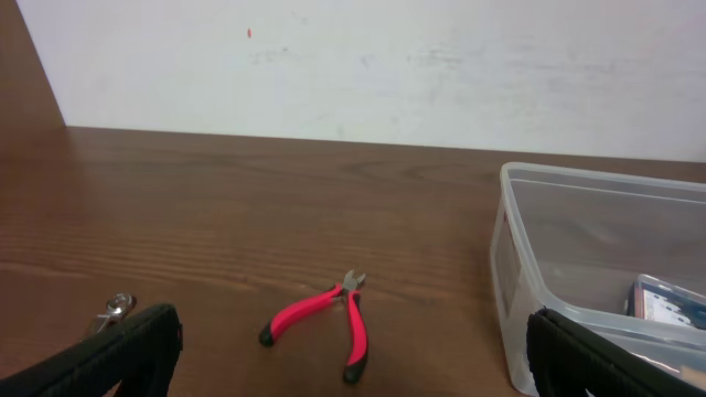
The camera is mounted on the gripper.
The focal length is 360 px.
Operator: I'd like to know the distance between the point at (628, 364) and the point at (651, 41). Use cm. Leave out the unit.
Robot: 62.8
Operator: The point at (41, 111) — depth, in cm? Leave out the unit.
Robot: 59.4
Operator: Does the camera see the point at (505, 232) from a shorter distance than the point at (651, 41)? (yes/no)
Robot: Yes
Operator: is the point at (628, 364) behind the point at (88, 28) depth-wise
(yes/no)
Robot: No
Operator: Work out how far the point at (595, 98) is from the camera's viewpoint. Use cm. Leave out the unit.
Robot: 55.2
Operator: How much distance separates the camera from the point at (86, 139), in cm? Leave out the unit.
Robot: 59.0
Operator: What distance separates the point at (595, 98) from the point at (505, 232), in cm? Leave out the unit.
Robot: 40.1
